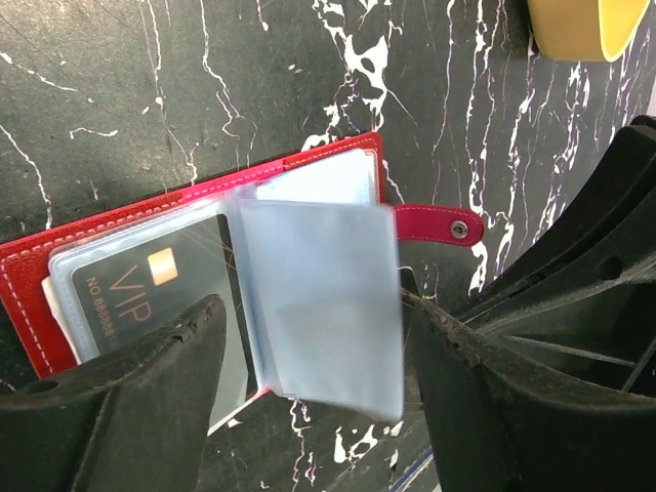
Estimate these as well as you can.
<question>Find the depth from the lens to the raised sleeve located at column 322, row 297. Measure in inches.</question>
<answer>6.5 in.</answer>
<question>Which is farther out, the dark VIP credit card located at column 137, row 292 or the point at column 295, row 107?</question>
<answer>The point at column 295, row 107.</answer>
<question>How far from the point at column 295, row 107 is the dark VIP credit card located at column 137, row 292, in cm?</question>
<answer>9.1 cm.</answer>
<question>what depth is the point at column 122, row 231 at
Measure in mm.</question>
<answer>133 mm.</answer>
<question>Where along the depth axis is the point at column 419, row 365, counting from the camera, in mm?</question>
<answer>130 mm.</answer>
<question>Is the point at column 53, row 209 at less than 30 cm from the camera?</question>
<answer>Yes.</answer>
